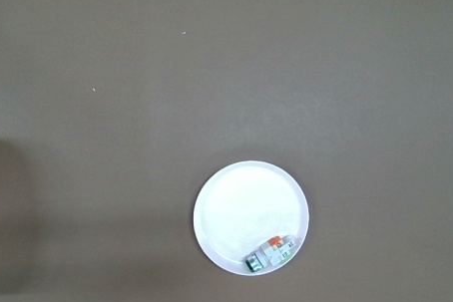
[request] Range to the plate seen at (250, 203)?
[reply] 62.7cm
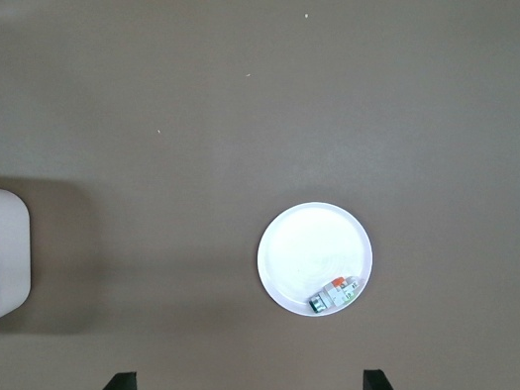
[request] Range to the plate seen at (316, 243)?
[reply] 62.6cm
